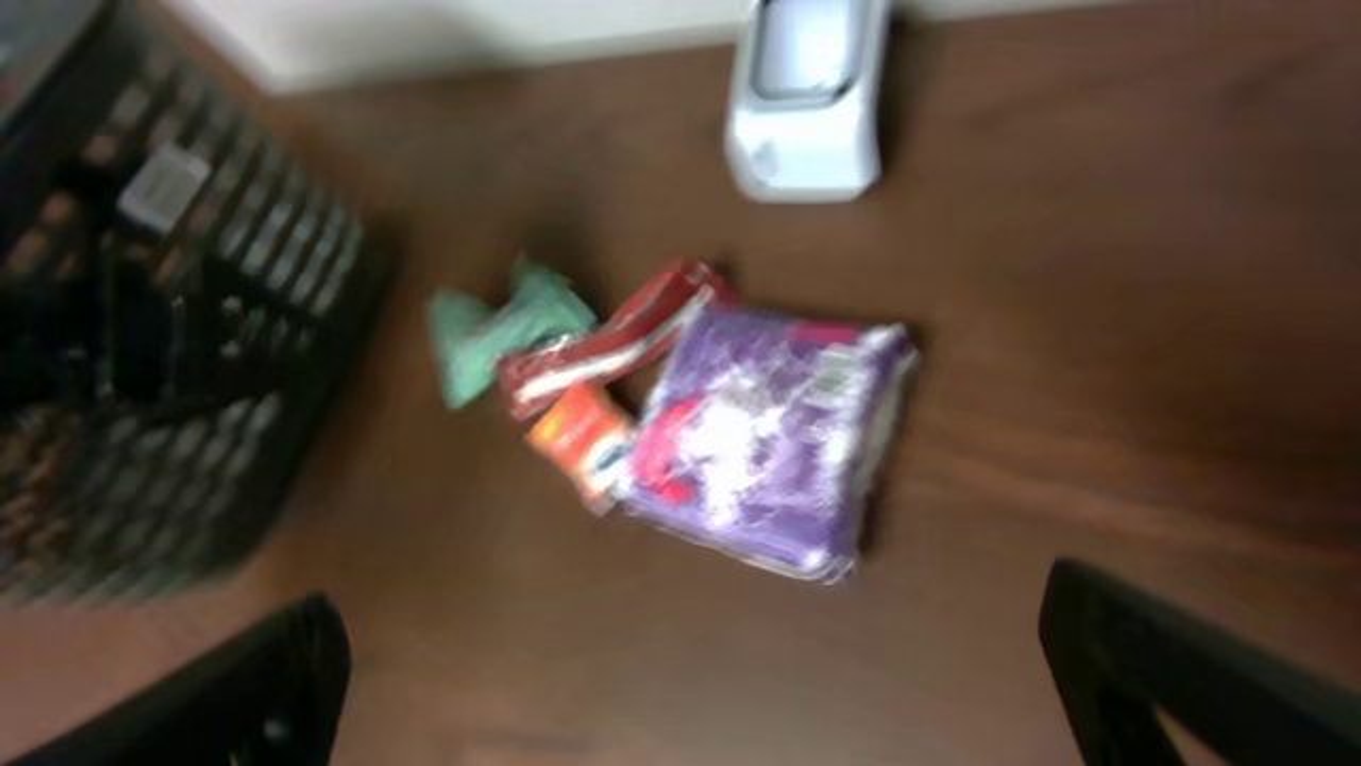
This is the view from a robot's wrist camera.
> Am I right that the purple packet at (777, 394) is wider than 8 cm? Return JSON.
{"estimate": true}
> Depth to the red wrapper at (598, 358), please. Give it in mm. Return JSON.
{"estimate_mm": 450}
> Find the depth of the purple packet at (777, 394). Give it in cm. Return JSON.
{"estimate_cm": 34.8}
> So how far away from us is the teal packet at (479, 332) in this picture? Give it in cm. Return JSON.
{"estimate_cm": 48.8}
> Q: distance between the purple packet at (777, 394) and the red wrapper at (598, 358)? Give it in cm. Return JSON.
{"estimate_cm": 14.5}
